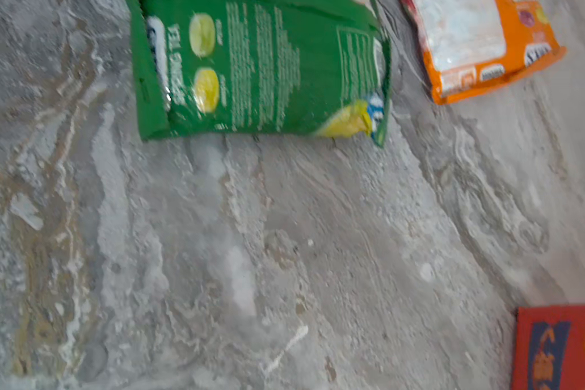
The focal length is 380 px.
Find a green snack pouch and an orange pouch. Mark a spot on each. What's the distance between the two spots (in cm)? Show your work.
Green snack pouch: pixel (260, 43), depth: about 18.3 cm
Orange pouch: pixel (487, 36), depth: about 25.3 cm
Difference in the image plane: about 14.7 cm
Depth difference = 25.3 - 18.3 = 7.0 cm
Total distance = sqrt(difference in the image plane^2 + depth difference^2) = sqrt(14.7^2 + 7.0^2) = 16.3 cm
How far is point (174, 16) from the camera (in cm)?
17.5
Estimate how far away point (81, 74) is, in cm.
18.3
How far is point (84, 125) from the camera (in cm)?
17.9
